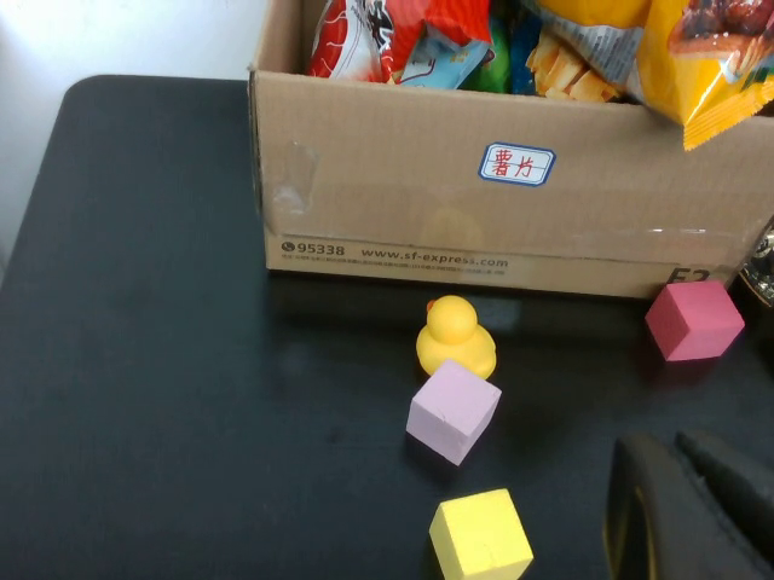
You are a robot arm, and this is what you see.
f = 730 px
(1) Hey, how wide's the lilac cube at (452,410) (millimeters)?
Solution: roughly 40 mm
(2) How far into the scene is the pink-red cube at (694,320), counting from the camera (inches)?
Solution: roughly 17.8 in
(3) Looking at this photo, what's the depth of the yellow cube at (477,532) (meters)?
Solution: roughly 0.353 m
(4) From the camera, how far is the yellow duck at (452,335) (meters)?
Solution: roughly 0.436 m
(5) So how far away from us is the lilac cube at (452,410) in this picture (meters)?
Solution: roughly 0.398 m
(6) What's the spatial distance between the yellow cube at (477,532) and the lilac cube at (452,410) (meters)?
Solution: roughly 0.069 m
